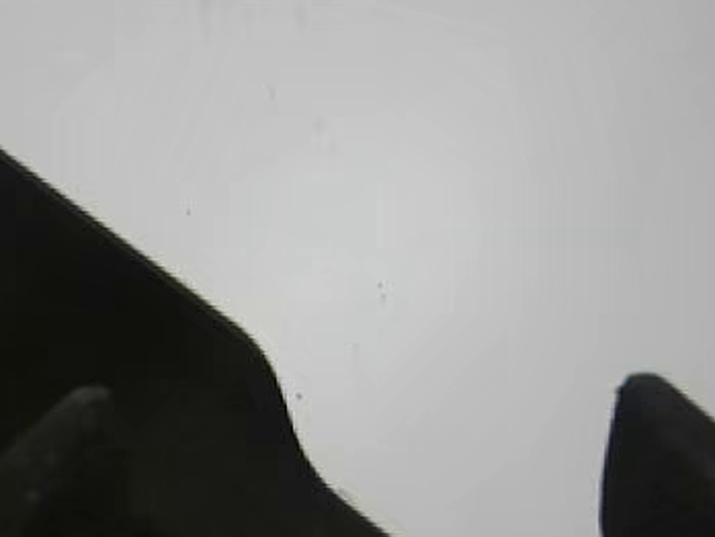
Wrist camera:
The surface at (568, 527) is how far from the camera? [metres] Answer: Approx. 0.322 m.
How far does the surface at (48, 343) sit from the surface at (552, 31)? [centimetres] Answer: Approx. 88.8 cm.
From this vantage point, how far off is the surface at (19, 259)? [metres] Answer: Approx. 1.182 m.
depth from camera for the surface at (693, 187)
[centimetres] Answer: Approx. 36.3 cm.
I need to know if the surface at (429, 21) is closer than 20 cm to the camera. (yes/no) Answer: No.
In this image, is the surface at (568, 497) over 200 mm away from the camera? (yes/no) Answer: Yes.
